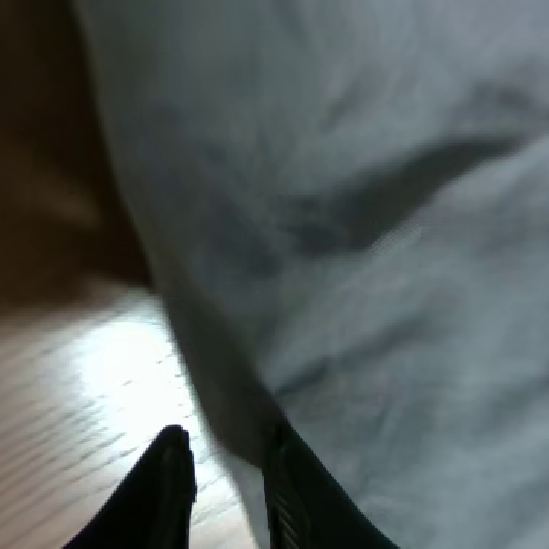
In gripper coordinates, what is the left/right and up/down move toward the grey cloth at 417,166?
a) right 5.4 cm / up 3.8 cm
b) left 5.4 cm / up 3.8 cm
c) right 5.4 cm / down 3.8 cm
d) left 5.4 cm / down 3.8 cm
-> a)
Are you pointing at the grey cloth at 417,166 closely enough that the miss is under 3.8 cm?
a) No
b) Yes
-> a)
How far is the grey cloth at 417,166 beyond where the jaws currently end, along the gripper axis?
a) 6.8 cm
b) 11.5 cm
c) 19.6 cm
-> a)
